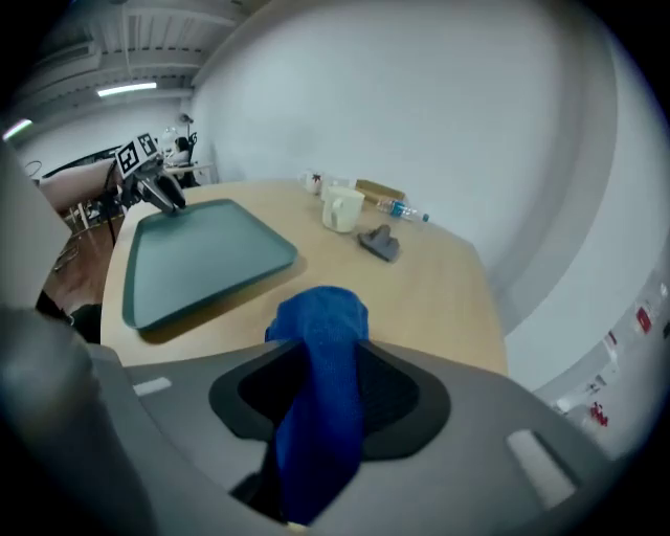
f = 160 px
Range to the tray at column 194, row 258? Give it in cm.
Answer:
18.7 cm
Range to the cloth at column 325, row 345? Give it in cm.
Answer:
9.4 cm
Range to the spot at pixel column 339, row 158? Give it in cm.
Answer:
83.3 cm
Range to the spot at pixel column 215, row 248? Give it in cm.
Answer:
21.3 cm
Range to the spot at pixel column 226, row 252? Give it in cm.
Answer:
21.1 cm
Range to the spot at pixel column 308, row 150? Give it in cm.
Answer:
91.8 cm
